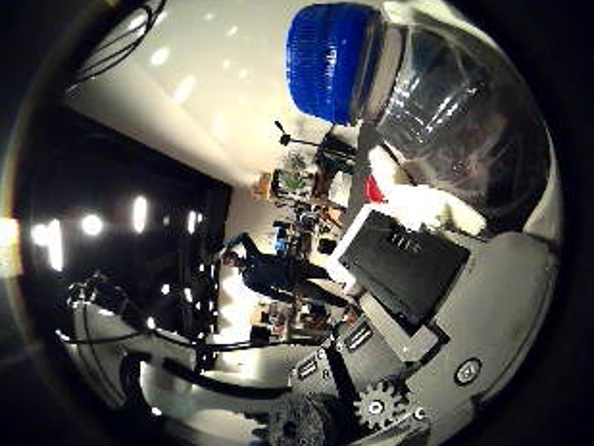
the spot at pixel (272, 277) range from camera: 1.60 metres
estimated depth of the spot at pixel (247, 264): 1.62 metres
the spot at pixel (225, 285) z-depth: 6.15 metres
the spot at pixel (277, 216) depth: 5.94 metres
